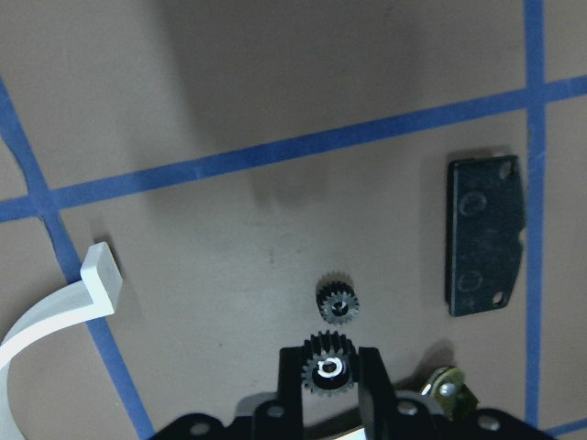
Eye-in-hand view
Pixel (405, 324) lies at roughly 25 centimeters from the camera.
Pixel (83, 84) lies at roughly 18 centimeters from the camera.
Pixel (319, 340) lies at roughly 16 centimeters from the camera.
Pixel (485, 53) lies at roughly 20 centimeters from the camera.
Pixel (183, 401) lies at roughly 24 centimeters from the camera.
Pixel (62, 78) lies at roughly 18 centimeters from the camera.
